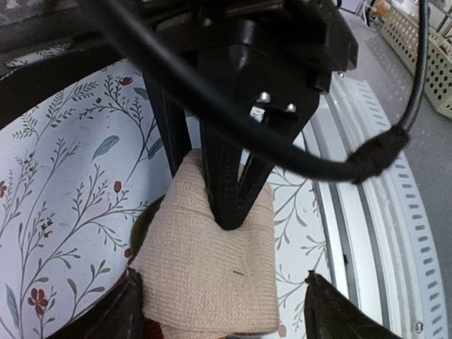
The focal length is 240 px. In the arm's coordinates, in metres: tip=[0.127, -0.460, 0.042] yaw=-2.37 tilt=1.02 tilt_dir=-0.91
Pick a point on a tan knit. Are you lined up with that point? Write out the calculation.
Tan knit: pixel (209, 280)
Spot straight below the gripper: (224, 287)
Gap right in the image ≈ -0.008 m
Gap up in the image ≈ 0.002 m
Image right, in the arm's axes = (cos(yaw), sin(yaw)) = (cos(-2.37), sin(-2.37)) = (-0.717, -0.697)
Image up, in the arm's axes = (-sin(yaw), cos(yaw)) = (0.697, -0.717)
Move = gap right · image right + gap up · image up = -0.008 · (-0.717, -0.697) + 0.002 · (0.697, -0.717) = (0.007, 0.004) m
New position = tip + move = (0.127, -0.460) + (0.007, 0.004) = (0.134, -0.456) m
Length of the move = √(0.007² + 0.004²) = 0.008 m
Lined up (within 0.02 m)? 0.008 < 0.02, so yes
